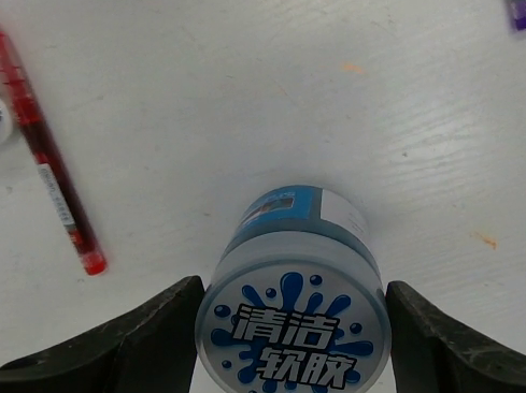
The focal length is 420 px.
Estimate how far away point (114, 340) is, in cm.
8.9
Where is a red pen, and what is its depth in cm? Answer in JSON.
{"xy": [3, 59], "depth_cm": 17.1}
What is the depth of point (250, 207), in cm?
19.0
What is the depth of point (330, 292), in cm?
12.7
